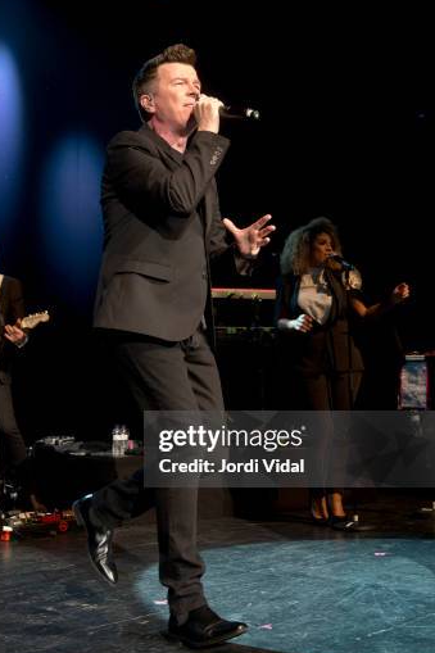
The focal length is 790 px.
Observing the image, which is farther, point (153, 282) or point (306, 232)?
point (306, 232)

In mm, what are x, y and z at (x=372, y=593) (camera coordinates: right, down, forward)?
(659, 1133, 3361)

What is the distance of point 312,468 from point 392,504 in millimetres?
1390

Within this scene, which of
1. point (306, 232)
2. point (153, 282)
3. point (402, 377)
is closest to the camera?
point (153, 282)

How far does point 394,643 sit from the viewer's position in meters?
2.61

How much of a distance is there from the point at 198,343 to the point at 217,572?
5.00ft

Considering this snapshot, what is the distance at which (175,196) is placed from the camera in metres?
2.54

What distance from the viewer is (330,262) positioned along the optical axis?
211 inches

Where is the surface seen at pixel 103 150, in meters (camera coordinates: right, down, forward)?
(-1.14, -1.76, 7.83)

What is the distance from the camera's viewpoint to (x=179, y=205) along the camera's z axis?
255 centimetres

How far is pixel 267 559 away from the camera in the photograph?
13.5 ft

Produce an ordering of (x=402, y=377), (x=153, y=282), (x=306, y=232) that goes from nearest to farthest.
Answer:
(x=153, y=282), (x=306, y=232), (x=402, y=377)

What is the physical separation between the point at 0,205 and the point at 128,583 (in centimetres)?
436

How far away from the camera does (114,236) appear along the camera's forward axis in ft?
8.91

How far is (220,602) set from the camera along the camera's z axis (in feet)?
10.6

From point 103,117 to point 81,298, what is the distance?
6.07 ft

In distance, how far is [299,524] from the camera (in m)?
5.28

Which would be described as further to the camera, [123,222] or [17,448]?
[17,448]

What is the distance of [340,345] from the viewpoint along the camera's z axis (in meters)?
5.22

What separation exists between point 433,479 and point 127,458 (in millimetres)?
2925

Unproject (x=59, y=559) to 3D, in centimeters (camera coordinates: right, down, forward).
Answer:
(-84, 124, 418)

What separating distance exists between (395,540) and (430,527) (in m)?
0.59

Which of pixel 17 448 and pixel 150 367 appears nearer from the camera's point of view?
pixel 150 367
